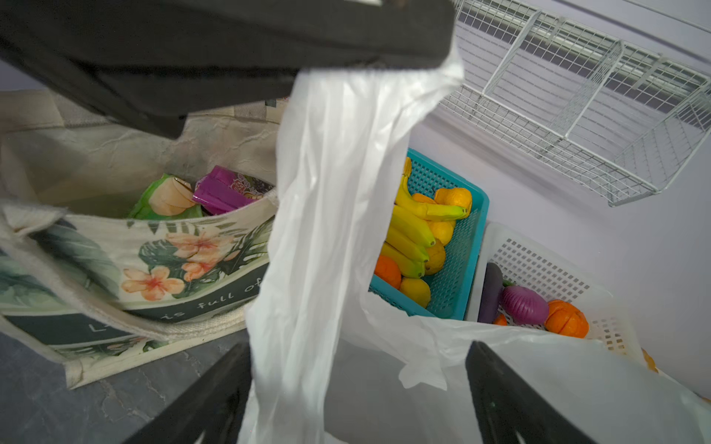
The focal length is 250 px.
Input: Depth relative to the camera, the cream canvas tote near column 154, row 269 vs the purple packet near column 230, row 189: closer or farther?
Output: Closer
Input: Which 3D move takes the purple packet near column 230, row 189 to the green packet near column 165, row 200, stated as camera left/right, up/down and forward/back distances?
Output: 6.3 centimeters to the left; 1.2 centimeters down; 1.5 centimeters back
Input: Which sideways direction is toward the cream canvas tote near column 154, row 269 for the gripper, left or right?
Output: Left
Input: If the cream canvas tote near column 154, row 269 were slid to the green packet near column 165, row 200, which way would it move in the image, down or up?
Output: Up
